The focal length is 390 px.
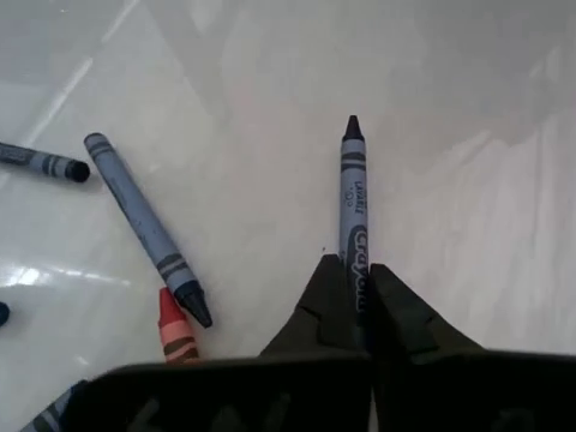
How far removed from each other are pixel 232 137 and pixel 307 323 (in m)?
0.09

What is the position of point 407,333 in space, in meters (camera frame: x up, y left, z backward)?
(-0.020, -0.021, -0.066)

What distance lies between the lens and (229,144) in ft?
0.46

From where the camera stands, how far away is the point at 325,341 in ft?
0.21

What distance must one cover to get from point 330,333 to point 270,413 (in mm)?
30

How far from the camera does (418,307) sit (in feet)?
0.25

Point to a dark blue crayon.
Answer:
(353, 193)

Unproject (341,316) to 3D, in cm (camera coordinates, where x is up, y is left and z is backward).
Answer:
(-1.9, -1.0, -7.2)

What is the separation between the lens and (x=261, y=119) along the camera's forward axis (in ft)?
0.47

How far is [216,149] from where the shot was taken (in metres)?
0.14

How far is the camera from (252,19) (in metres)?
0.17

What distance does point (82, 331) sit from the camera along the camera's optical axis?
0.385ft

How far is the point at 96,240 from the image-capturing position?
0.13 meters

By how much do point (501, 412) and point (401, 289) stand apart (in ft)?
0.16
